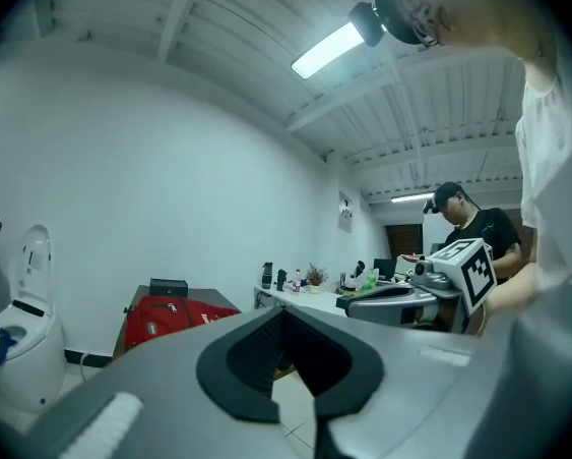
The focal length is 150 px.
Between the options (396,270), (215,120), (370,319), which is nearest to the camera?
(370,319)

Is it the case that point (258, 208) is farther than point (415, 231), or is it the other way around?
point (415, 231)

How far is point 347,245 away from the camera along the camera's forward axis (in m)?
2.400

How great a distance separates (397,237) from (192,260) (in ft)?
19.281

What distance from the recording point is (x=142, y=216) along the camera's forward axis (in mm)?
811

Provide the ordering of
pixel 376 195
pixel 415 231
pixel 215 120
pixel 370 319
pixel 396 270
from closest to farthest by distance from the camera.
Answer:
pixel 370 319 → pixel 215 120 → pixel 396 270 → pixel 376 195 → pixel 415 231

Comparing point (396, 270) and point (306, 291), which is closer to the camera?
point (306, 291)

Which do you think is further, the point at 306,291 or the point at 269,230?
the point at 269,230

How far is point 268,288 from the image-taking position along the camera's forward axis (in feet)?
4.393

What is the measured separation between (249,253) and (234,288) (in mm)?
350

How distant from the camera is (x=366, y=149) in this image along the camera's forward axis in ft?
7.461

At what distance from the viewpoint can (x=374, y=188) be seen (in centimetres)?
358.6

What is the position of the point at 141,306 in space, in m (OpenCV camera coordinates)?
(-0.453, 0.243, 0.336)

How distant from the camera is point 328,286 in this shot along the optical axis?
6.380 feet

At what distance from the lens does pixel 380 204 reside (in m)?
4.080

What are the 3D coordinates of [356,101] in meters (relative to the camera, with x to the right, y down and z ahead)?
(0.857, -1.540, 1.466)

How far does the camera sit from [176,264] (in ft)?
3.141

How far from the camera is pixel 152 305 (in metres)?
0.353

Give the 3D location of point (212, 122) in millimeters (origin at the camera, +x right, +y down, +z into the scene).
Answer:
(-673, -1016, 1194)

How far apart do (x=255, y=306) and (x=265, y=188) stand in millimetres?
1217

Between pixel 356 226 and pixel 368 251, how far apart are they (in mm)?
1472

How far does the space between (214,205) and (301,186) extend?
1192mm

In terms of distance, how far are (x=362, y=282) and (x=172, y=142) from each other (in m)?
2.613
